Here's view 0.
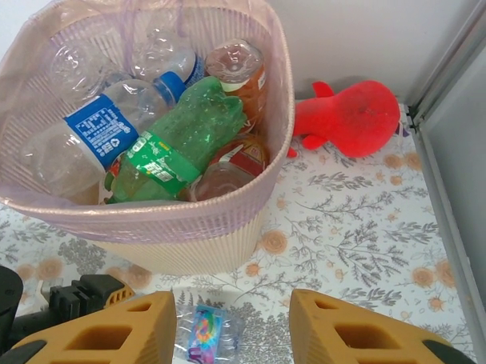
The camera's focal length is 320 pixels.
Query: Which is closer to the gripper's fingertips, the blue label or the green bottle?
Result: The green bottle
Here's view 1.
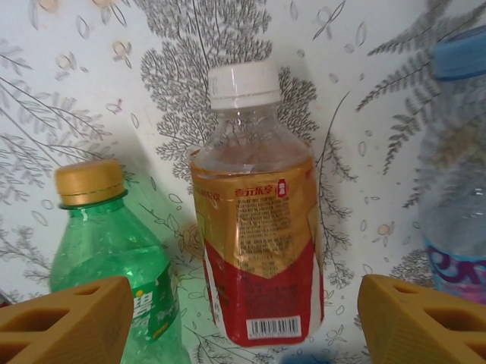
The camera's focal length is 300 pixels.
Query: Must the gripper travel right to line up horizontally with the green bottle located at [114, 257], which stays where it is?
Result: Nope
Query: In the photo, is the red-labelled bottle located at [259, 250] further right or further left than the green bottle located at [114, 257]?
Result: Right
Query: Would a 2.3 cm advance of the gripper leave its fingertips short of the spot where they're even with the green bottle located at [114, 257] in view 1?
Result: Yep
